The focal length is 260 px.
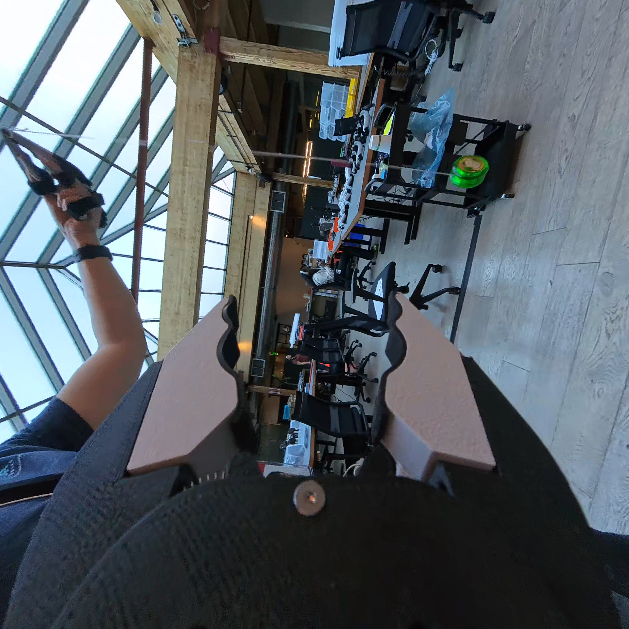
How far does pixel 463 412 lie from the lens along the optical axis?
2.78 inches

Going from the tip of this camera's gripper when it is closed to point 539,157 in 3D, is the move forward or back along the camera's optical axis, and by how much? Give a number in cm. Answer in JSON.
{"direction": "forward", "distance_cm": 108.5}

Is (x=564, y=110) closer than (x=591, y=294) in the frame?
No

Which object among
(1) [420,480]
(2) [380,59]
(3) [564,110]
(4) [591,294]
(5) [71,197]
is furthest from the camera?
(2) [380,59]

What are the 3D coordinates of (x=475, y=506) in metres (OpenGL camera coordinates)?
(0.032, -0.038, -0.052)

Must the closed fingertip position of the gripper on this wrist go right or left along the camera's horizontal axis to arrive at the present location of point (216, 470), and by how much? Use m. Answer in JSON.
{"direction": "left", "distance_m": 0.024}

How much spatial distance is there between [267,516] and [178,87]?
563.1 cm

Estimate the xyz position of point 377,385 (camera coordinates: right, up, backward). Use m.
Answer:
(0.799, -0.900, -3.363)

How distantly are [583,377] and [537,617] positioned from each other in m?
1.26

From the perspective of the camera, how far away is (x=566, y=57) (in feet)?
3.81

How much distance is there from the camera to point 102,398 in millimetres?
470

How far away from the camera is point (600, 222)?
3.017ft

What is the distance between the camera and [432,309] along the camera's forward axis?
2.10 metres

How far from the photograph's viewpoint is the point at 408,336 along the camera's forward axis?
0.10 meters

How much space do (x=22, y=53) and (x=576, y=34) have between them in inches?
215.42

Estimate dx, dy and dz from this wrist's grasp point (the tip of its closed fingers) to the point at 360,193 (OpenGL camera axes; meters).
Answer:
(0.289, 0.742, -1.494)

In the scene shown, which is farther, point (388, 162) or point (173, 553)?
point (388, 162)

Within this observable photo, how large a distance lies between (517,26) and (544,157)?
1028mm

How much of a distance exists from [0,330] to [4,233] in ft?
5.20

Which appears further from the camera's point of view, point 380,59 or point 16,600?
point 380,59

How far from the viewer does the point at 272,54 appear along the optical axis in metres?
3.91

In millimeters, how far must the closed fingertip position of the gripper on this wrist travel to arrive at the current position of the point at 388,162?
1472

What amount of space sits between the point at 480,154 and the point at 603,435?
5.100 ft

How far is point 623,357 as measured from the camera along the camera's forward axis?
800 mm

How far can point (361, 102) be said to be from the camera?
3.37m

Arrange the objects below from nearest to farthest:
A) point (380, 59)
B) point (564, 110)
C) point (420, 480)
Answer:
1. point (420, 480)
2. point (564, 110)
3. point (380, 59)

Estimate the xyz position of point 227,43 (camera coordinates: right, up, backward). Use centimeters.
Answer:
(-129.2, 402.7, -392.0)
